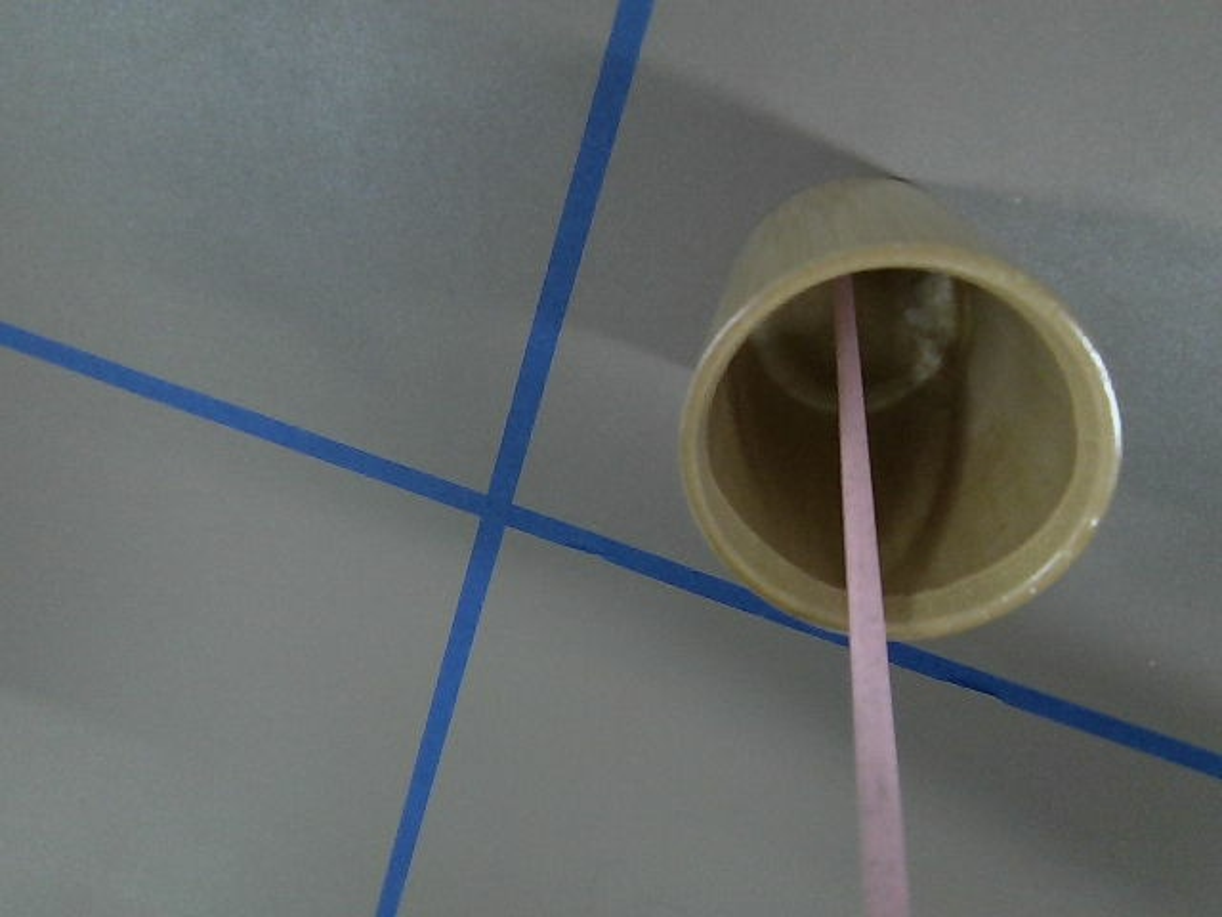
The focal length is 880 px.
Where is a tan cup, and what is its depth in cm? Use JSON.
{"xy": [990, 402], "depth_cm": 22.5}
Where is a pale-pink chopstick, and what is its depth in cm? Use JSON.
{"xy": [881, 810], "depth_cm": 15.1}
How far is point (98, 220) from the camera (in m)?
0.314
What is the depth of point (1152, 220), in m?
0.257
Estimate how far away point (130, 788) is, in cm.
42.9
